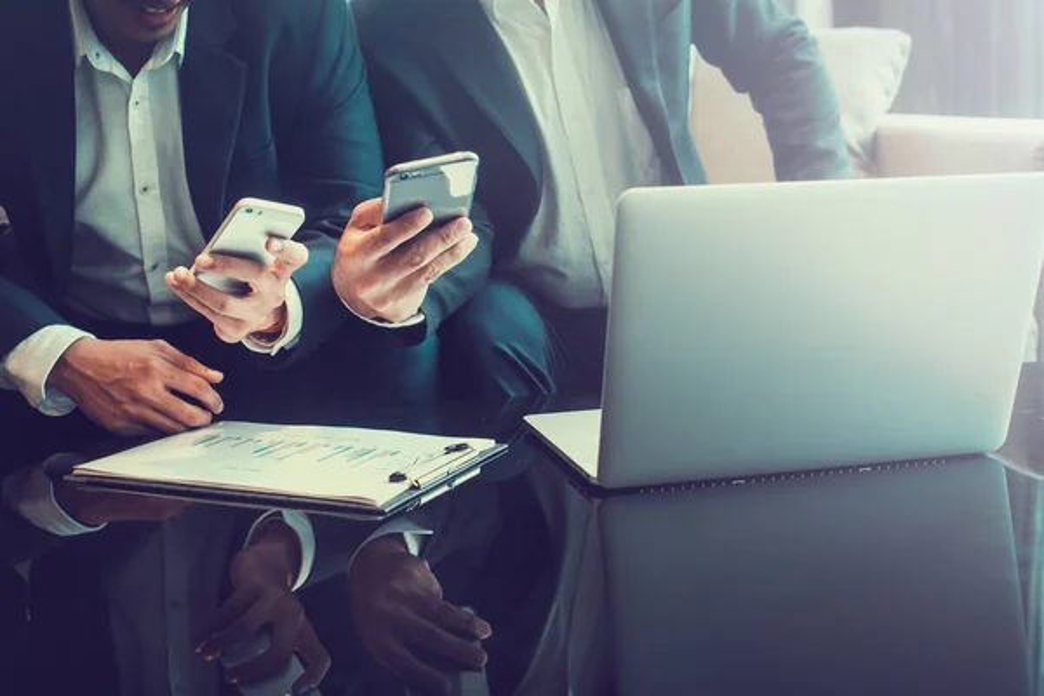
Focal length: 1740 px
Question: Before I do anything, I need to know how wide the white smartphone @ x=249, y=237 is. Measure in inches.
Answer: ~2.2 inches

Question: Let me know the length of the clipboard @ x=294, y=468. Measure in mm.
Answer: ~376 millimetres

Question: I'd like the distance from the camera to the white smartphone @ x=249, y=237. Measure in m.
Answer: ~1.531 metres

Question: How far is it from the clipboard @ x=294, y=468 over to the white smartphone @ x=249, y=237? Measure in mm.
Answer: ~228 millimetres

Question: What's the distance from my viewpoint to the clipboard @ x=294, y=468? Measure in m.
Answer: ~1.428 metres

